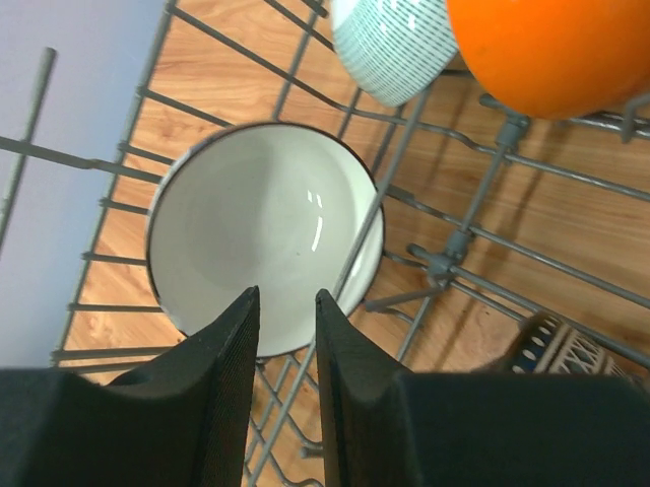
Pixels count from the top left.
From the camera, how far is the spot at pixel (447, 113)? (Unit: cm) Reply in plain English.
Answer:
The range from the camera to the spot at pixel (447, 113) is 28.0 centimetres.
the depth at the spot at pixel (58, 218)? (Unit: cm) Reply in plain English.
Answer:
The z-distance from the camera to the spot at pixel (58, 218) is 59.5 centimetres.
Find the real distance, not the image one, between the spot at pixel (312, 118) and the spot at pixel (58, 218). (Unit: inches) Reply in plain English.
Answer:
The straight-line distance between the spot at pixel (312, 118) and the spot at pixel (58, 218) is 17.4 inches.
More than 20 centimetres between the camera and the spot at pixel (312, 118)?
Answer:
yes
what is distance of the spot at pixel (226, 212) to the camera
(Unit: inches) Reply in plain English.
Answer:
The spot at pixel (226, 212) has a depth from the camera of 8.3 inches.
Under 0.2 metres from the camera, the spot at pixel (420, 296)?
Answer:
no
